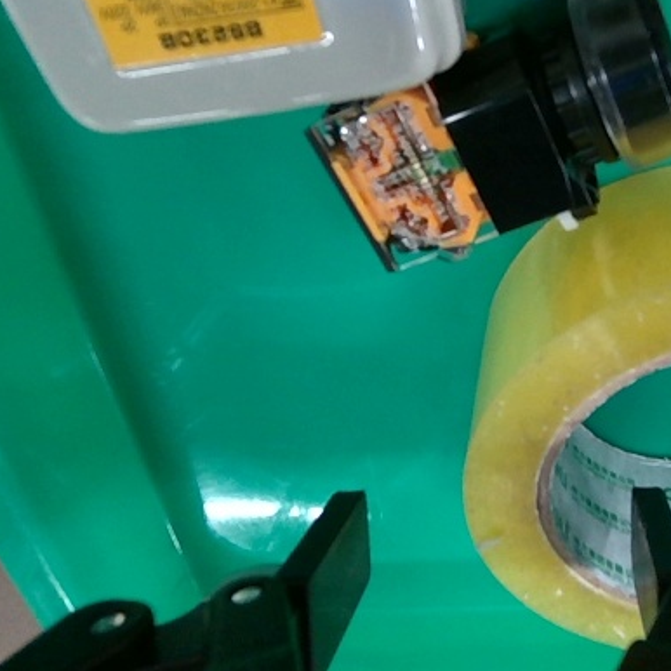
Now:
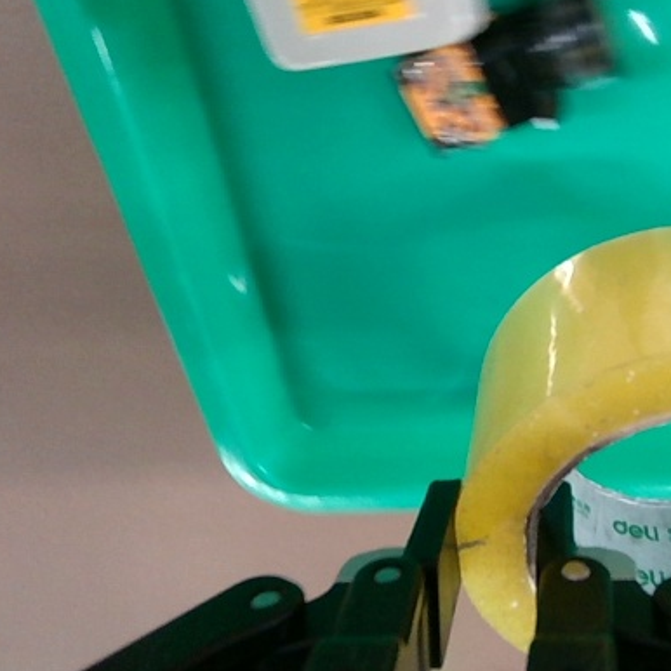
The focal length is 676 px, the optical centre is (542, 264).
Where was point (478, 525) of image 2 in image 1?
moved
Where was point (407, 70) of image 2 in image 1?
[343, 131]
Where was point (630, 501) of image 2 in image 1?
moved
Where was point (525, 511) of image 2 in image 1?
moved
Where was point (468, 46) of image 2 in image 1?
[441, 90]
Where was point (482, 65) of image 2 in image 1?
[464, 123]
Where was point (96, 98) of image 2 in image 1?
out of view
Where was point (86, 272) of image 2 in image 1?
out of view
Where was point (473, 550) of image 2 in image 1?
moved
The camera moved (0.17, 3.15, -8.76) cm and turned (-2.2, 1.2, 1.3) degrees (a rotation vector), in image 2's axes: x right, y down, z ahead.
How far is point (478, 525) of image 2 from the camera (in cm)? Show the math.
Same point in image 1: it moved, so can't triangulate
Depth ≈ 13.6 cm
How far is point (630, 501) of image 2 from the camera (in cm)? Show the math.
Same point in image 1: it moved, so can't triangulate
Depth ≈ 18.5 cm
